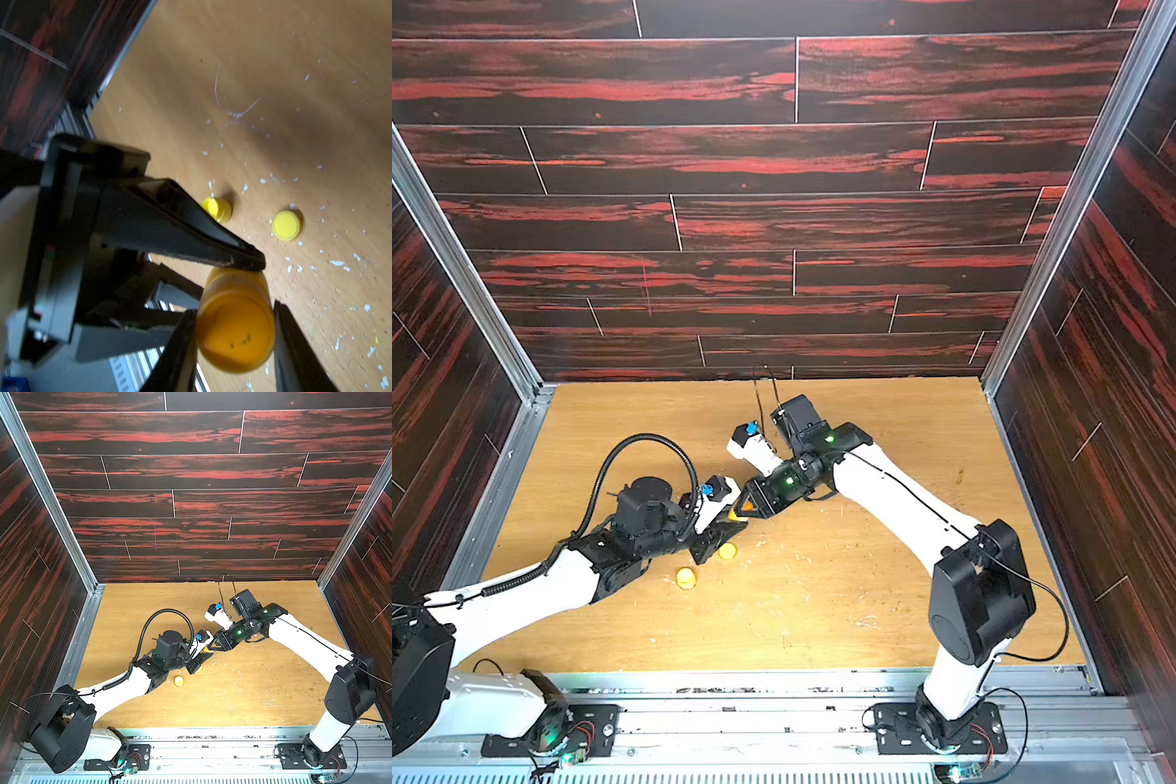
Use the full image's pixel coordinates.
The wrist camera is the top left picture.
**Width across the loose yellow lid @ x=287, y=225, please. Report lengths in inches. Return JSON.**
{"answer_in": 1.3}

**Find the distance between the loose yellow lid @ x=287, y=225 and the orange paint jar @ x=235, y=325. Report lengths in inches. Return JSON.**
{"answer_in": 7.3}

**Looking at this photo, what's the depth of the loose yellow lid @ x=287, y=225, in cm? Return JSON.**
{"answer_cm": 25.3}

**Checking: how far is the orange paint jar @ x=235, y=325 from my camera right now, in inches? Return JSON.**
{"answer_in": 3.2}

